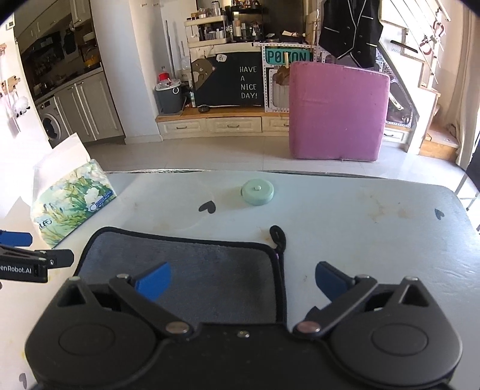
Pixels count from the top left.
- How far should the jaws open to grab the small green round lid? A rough figure will do.
- I'd put it at 52 millimeters.
